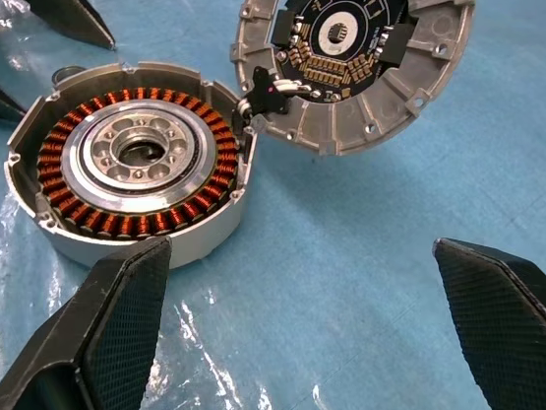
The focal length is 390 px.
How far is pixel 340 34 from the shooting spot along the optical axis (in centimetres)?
14.7

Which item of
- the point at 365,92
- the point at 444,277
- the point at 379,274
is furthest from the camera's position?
the point at 379,274

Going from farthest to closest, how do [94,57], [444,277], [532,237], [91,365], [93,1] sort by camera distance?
[93,1], [94,57], [532,237], [444,277], [91,365]

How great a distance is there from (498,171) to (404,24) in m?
0.117

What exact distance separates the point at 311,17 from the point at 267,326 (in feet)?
0.395

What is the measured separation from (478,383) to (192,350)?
93 mm

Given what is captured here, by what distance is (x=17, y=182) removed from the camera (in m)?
0.134

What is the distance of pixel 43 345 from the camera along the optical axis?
5.9 cm

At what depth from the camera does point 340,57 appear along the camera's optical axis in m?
0.146

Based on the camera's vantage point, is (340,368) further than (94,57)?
No

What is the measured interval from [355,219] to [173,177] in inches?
3.34

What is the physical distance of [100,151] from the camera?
15.3 cm

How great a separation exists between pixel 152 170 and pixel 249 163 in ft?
0.122

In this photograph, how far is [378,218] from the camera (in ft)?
0.600

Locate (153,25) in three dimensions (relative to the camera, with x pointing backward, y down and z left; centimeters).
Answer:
(-24.1, -11.2, 7.4)

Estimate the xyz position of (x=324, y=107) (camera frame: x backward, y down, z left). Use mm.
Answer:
(-146, -36, -19)

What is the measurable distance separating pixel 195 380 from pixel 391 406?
7.0 centimetres

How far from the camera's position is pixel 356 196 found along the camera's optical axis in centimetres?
18.8

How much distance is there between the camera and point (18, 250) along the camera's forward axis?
0.491 feet

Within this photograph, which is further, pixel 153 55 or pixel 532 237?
pixel 153 55

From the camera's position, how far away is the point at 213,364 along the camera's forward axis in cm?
13.7

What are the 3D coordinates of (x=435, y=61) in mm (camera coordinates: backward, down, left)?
(-127, -46, -52)

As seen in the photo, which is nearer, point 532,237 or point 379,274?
point 379,274
